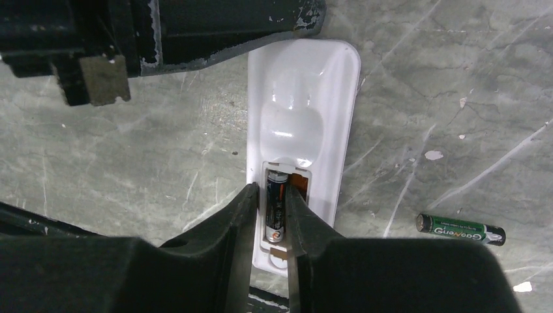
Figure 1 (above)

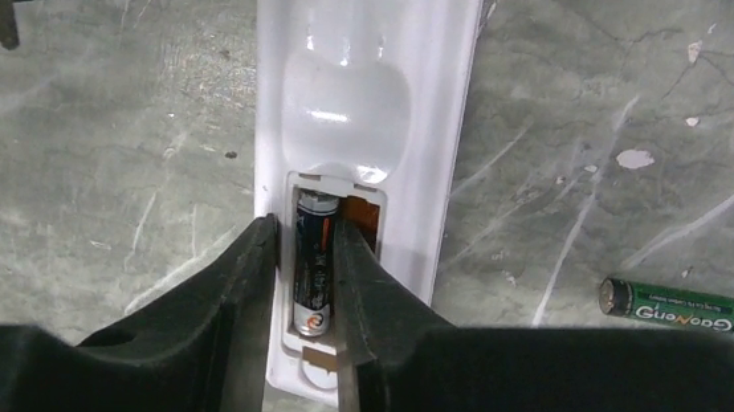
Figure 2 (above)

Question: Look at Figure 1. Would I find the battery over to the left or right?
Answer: Right.

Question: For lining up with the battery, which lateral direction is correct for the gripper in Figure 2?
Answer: Right.

